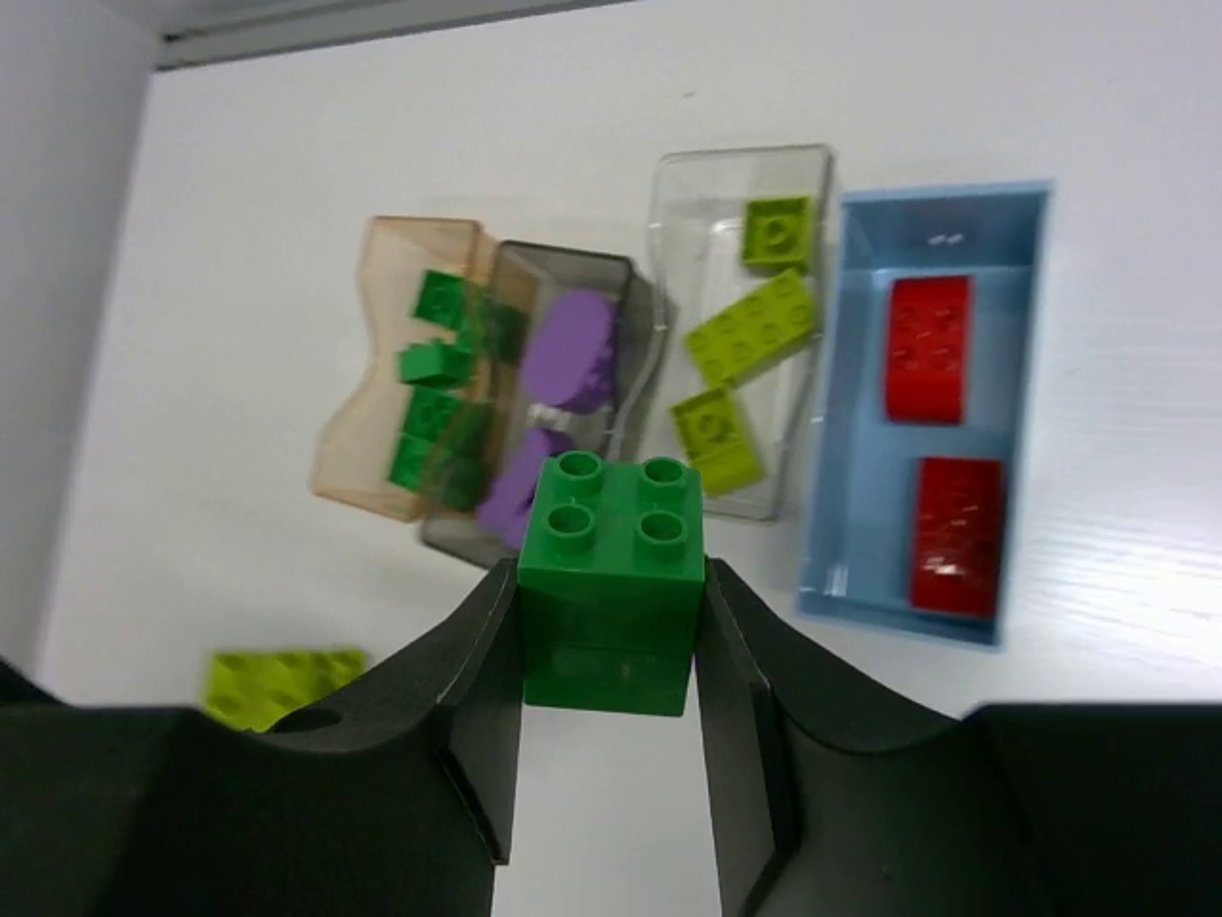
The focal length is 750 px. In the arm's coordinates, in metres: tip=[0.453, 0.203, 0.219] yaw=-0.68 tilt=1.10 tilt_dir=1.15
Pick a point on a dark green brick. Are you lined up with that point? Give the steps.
Dark green brick: at (611, 526)
Spot straight below the gripper: (610, 576)
Offset right in the image: about 0.006 m
Offset up in the image: about 0.009 m
Image right, in the arm's axes = (cos(yaw), sin(yaw)) = (cos(-0.68), sin(-0.68)) = (0.778, -0.629)
Image up, in the arm's axes = (-sin(yaw), cos(yaw)) = (0.629, 0.778)
Move = offset right * image right + offset up * image up = 0.006 * (0.778, -0.629) + 0.009 * (0.629, 0.778) = (0.010, 0.003) m
New position = tip + move = (0.453, 0.203) + (0.010, 0.003) = (0.463, 0.206) m
Distance to move = sqrt(0.010^2 + 0.003^2) = 0.010 m
Lined up (within 0.02 m)? 0.010 < 0.02, so yes
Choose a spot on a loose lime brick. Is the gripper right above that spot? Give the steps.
Loose lime brick: at (283, 684)
Spot straight below the gripper: (610, 576)
Offset right in the image: about -0.126 m
Offset up in the image: about -0.029 m
Image right, in the arm's axes = (cos(yaw), sin(yaw)) = (cos(-0.68), sin(-0.68)) = (0.778, -0.629)
Image up, in the arm's axes = (-sin(yaw), cos(yaw)) = (0.629, 0.778)
Move = offset right * image right + offset up * image up = -0.126 * (0.778, -0.629) + (-0.029) * (0.629, 0.778) = (-0.116, 0.057) m
New position = tip + move = (0.453, 0.203) + (-0.116, 0.057) = (0.337, 0.260) m
Distance to move = sqrt((-0.116)^2 + 0.057^2) = 0.129 m
Lined up (within 0.02 m)? 0.129 >= 0.02, so no
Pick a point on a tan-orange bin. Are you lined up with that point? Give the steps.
Tan-orange bin: at (384, 308)
Spot straight below the gripper: (610, 576)
Offset right in the image: about -0.239 m
Offset up in the image: about 0.165 m
Image right, in the arm's axes = (cos(yaw), sin(yaw)) = (cos(-0.68), sin(-0.68)) = (0.778, -0.629)
Image up, in the arm's axes = (-sin(yaw), cos(yaw)) = (0.629, 0.778)
Move = offset right * image right + offset up * image up = -0.239 * (0.778, -0.629) + 0.165 * (0.629, 0.778) = (-0.082, 0.279) m
New position = tip + move = (0.453, 0.203) + (-0.082, 0.279) = (0.371, 0.482) m
Distance to move = sqrt((-0.082)^2 + 0.279^2) = 0.291 m
Lined up (within 0.02 m)? 0.291 >= 0.02, so no
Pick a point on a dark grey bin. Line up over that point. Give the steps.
Dark grey bin: at (556, 268)
Spot straight below the gripper: (610, 576)
Offset right in the image: about -0.121 m
Offset up in the image: about 0.164 m
Image right, in the arm's axes = (cos(yaw), sin(yaw)) = (cos(-0.68), sin(-0.68)) = (0.778, -0.629)
Image up, in the arm's axes = (-sin(yaw), cos(yaw)) = (0.629, 0.778)
Move = offset right * image right + offset up * image up = -0.121 * (0.778, -0.629) + 0.164 * (0.629, 0.778) = (0.009, 0.204) m
New position = tip + move = (0.453, 0.203) + (0.009, 0.204) = (0.462, 0.407) m
Distance to move = sqrt(0.009^2 + 0.204^2) = 0.204 m
Already lined up (within 0.02 m)? 0.204 >= 0.02, so no
